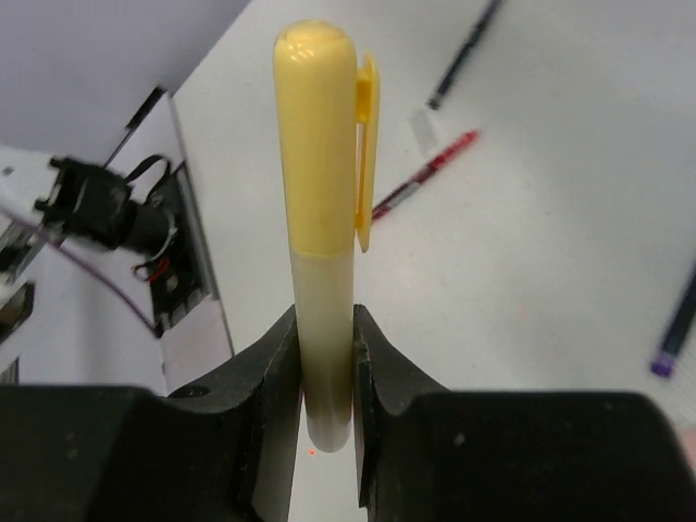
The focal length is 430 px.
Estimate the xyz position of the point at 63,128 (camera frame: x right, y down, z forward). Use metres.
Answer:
(-0.477, -0.232, 0.705)

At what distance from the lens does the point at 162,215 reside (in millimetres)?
522

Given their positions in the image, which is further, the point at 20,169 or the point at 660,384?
the point at 20,169

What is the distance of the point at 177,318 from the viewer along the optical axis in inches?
19.46

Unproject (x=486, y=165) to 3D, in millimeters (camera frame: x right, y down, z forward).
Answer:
(102, -75, 314)

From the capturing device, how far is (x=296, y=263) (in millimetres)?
92

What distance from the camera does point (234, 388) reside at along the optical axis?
0.255ft

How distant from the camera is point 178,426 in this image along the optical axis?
0.04m

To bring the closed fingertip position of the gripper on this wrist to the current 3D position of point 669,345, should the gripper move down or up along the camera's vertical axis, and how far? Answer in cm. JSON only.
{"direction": "down", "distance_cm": 2.3}

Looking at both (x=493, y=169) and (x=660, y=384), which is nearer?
(x=660, y=384)

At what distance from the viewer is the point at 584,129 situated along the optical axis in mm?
279

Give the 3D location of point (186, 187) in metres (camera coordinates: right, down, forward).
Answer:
(-0.215, -0.106, 0.562)

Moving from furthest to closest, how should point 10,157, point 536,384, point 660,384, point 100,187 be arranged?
point 100,187, point 10,157, point 536,384, point 660,384

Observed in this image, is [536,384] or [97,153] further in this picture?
[97,153]

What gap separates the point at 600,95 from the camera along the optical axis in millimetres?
279

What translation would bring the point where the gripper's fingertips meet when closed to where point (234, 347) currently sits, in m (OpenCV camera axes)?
(-0.106, 0.062, 0.270)

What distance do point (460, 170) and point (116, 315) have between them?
19.85 inches

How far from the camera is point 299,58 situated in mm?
66

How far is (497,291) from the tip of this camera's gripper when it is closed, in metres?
0.17

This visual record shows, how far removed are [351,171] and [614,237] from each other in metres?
0.23

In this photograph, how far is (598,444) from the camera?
32mm

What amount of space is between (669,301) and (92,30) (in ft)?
2.53

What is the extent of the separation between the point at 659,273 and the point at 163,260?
503 millimetres

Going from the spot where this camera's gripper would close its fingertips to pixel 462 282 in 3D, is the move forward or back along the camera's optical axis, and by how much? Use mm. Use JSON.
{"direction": "forward", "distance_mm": 150}

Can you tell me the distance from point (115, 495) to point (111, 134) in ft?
2.81

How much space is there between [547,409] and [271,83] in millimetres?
554

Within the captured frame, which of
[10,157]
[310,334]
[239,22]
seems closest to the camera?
[310,334]
